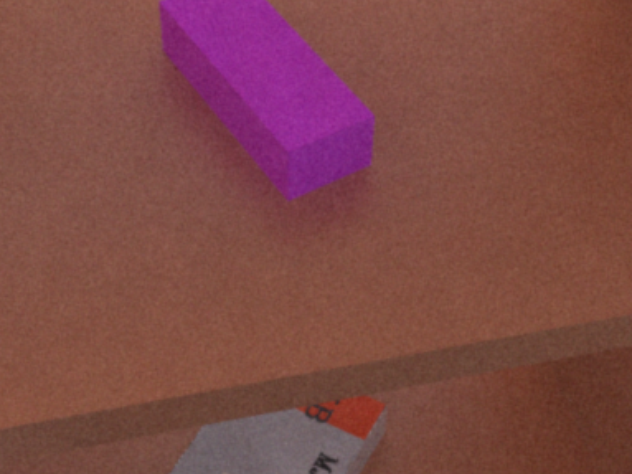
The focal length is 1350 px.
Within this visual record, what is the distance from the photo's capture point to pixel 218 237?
0.44 m

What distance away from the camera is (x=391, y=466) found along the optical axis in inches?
26.03

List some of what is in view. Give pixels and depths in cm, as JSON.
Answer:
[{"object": "block", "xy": [266, 85], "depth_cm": 45.2}]

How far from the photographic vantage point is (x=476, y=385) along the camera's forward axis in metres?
0.69

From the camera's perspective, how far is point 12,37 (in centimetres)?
50.1

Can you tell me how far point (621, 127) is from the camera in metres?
0.47

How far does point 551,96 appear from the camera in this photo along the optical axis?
485 millimetres

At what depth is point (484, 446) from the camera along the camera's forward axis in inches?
26.37
